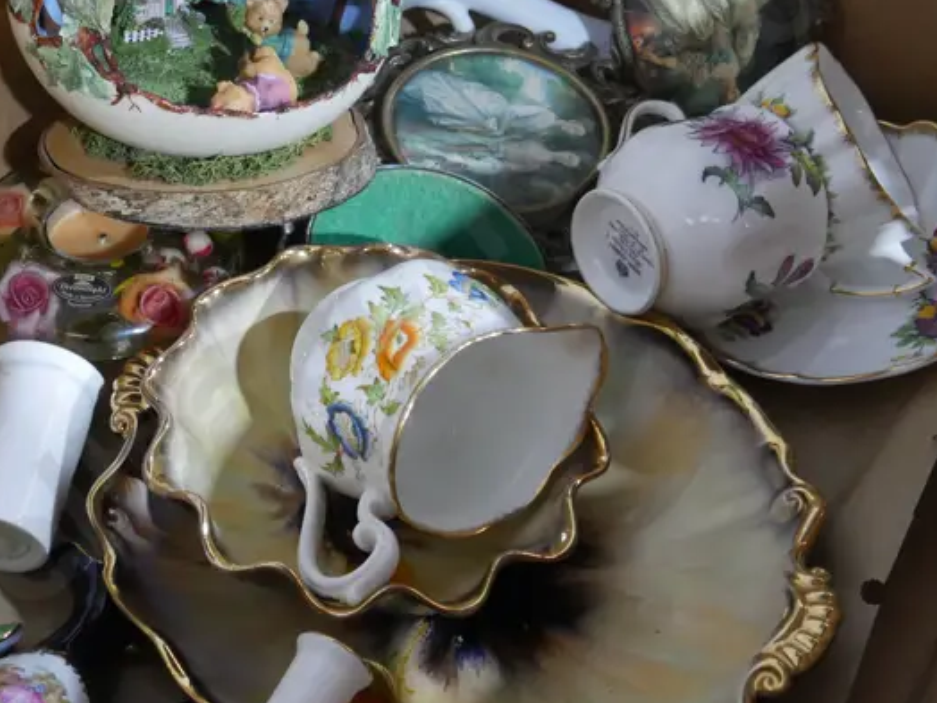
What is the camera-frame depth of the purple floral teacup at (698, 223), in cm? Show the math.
Edge pixels: (571, 216), (829, 215)
Physical size parallel to the image plane ≈ 9.4 cm
Apparent size = √((829 - 571)² + (216 - 215)²) = 258 px
Focal length ≈ 1480 px
Distance from the camera = focal length × physical size / apparent size = 1480 × 9.4 / 258 = 53.9 cm
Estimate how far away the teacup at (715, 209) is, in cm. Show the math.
Edge pixels: (573, 210), (829, 209)
Physical size parallel to the image plane ≈ 9.4 cm
Apparent size = √((829 - 573)² + (210 - 209)²) = 256 px
Distance from the camera = focal length × physical size / apparent size = 1480 × 9.4 / 256 = 54.3 cm
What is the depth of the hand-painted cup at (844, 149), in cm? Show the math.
Edge pixels: (792, 53), (902, 293)
Physical size parallel to the image plane ≈ 10.4 cm
Apparent size = √((902 - 792)² + (293 - 53)²) = 264 px
Distance from the camera = focal length × physical size / apparent size = 1480 × 10.4 / 264 = 58.3 cm
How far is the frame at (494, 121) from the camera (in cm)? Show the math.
Edge pixels: (390, 79), (595, 175)
Physical size parallel to the image plane ≈ 9.3 cm
Apparent size = √((595 - 390)² + (175 - 79)²) = 226 px
Distance from the camera = focal length × physical size / apparent size = 1480 × 9.3 / 226 = 60.9 cm
